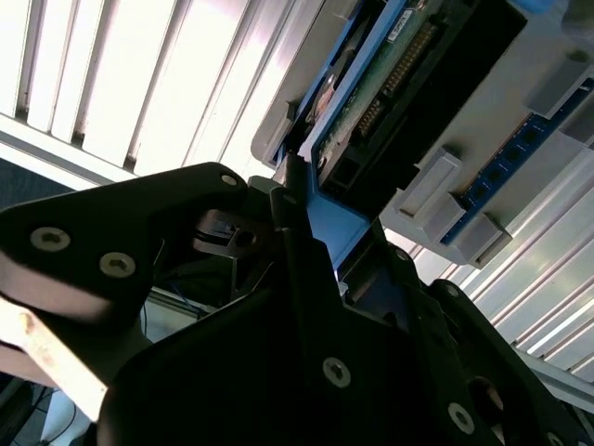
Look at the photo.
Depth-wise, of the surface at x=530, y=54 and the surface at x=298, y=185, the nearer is the surface at x=298, y=185.
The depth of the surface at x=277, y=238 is 9 centimeters.
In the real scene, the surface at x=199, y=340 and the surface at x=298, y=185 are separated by 7 centimeters, point to point.
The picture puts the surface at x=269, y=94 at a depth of 25 centimeters.
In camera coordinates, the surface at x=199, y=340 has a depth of 7 centimeters.
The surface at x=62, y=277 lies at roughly 6 centimeters from the camera.
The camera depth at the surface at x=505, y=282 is 33 centimeters.
